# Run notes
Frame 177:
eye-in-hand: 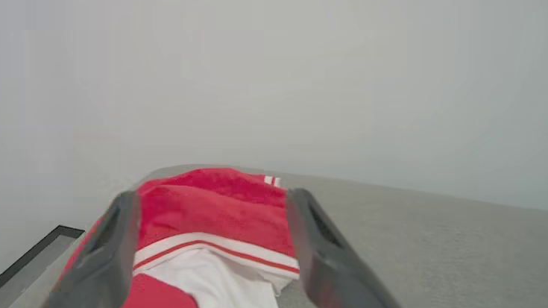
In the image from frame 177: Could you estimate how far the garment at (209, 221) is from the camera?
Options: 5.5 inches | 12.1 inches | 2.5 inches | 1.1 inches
12.1 inches
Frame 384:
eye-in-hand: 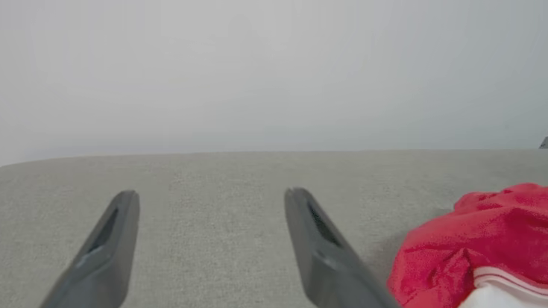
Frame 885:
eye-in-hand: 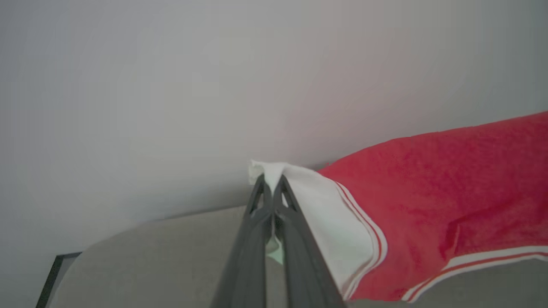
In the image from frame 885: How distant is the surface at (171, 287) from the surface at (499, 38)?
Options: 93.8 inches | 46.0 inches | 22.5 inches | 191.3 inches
22.5 inches
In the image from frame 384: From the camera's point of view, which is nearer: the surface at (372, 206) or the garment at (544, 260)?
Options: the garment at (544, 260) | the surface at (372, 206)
the garment at (544, 260)
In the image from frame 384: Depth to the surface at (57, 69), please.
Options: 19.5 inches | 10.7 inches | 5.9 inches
19.5 inches
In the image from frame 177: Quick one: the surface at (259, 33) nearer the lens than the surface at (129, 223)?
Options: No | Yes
No
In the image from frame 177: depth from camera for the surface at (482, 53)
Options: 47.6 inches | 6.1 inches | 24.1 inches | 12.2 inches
24.1 inches
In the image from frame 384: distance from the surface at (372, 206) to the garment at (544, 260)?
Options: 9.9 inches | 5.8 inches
5.8 inches
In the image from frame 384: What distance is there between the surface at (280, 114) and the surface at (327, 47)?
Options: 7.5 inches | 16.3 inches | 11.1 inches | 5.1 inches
5.1 inches
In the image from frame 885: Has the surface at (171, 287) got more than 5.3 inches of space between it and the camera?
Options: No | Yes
Yes
